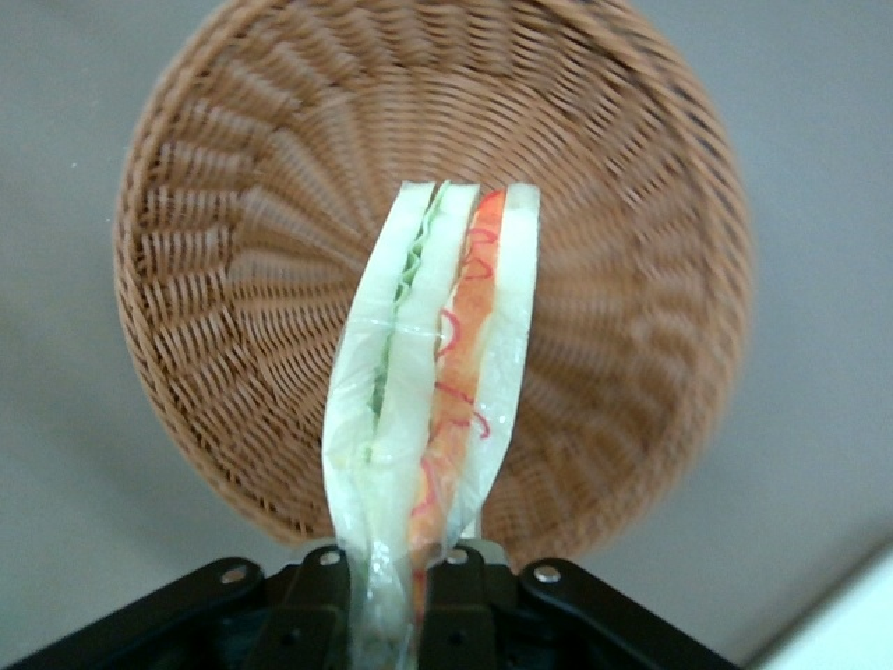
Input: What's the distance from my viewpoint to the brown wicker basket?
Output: 28.4 centimeters
